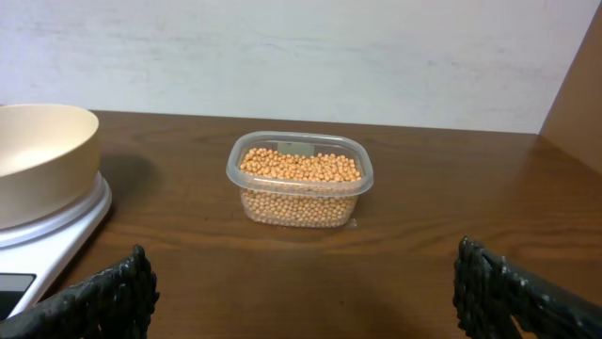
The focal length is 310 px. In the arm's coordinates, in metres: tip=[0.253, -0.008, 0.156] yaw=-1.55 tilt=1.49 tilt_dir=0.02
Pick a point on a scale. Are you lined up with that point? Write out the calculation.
Scale: at (40, 244)
Spot straight below the gripper: below the picture
Error right in the picture ≈ -0.230 m
Error up in the picture ≈ 0.140 m
Picture right, in the arm's axes = (cos(yaw), sin(yaw)) = (cos(-1.55), sin(-1.55)) = (0.021, -1.000)
Picture up, in the arm's axes = (-sin(yaw), cos(yaw)) = (1.000, 0.021)
Move = error right × picture right + error up × picture up = -0.230 × (0.021, -1.000) + 0.140 × (1.000, 0.021) = (0.135, 0.233) m
Goal = tip + move = (0.253, -0.008) + (0.135, 0.233) = (0.388, 0.225) m
Length of the move = √(0.135² + 0.233²) = 0.269 m
Lined up (within 0.02 m)? 0.269 ≥ 0.02, so no
